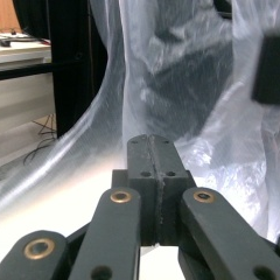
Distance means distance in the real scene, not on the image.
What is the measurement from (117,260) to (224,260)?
0.02 meters

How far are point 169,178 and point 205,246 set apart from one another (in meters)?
0.03

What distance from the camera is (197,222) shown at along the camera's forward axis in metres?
0.06

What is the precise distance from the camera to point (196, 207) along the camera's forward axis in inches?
2.69

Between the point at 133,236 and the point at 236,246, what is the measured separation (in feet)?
0.07

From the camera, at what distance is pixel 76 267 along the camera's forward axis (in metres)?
0.05

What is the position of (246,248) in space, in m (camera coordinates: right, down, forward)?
(0.022, 0.023, 0.054)

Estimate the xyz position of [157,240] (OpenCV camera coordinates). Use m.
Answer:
(0.005, 0.033, 0.082)

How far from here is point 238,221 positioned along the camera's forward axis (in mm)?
64

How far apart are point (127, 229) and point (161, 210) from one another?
0.02 m

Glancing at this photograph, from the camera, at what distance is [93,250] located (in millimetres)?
51

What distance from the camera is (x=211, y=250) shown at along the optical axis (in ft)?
0.18

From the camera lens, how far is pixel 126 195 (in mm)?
72

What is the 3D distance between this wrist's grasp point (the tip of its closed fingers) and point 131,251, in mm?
64

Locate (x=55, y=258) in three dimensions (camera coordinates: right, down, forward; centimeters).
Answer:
(-1.7, 2.4, 5.1)

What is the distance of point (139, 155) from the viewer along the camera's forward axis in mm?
97

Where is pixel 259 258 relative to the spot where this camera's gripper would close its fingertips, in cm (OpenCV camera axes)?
(2.1, 1.6, -6.2)

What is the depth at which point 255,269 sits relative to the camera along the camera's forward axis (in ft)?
0.16

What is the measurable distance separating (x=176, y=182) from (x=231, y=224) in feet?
0.07

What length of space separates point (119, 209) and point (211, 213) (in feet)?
0.08
